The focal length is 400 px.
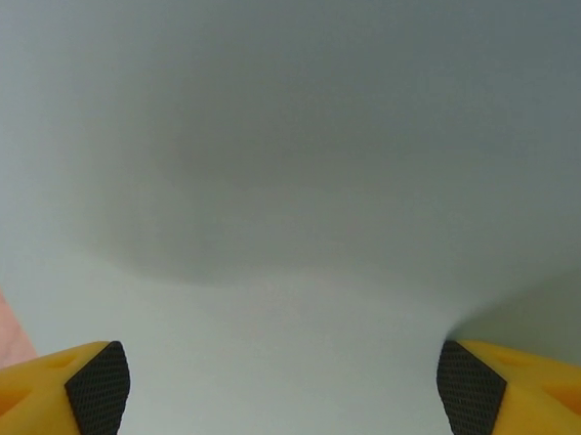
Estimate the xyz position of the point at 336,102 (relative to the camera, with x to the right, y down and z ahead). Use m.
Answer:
(0.009, -0.021, 0.075)

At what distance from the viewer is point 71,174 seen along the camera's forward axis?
0.10m

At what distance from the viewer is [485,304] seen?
8.5 cm

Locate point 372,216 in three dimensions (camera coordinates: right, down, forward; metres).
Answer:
(0.017, 0.000, 0.083)

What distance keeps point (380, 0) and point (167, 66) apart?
43 millimetres

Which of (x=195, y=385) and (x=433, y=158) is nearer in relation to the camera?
(x=433, y=158)

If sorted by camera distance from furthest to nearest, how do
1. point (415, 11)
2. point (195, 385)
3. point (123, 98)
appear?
point (195, 385)
point (123, 98)
point (415, 11)

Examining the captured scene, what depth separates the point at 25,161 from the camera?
0.338 feet

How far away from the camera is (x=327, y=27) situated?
7.0cm

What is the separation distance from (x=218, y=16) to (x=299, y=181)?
0.04 meters

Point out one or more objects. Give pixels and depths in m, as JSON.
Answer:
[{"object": "paper", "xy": [282, 167], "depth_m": 0.084}]

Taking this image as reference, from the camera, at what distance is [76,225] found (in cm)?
10.8

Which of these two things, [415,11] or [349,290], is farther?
[349,290]

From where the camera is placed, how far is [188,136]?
0.284 ft

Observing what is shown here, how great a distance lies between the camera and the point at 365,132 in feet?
0.25

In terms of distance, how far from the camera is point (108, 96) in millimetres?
88

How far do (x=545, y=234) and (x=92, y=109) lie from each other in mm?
98

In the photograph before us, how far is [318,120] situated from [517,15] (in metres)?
0.04
